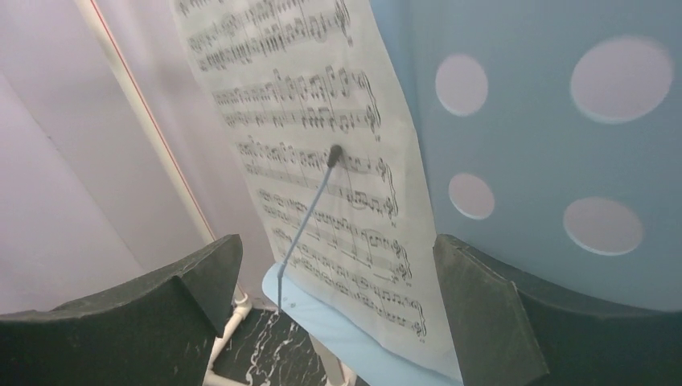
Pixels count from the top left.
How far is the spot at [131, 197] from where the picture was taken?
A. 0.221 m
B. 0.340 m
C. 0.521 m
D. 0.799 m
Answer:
D.
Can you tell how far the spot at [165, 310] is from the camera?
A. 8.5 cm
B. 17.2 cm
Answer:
A.
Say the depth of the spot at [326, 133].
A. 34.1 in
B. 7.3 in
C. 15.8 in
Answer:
B.
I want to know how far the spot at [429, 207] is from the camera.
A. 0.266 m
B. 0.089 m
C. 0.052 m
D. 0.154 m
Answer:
D.
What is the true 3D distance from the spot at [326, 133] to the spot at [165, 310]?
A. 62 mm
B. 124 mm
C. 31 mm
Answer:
B.
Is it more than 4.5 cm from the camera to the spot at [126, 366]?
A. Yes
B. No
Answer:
A.
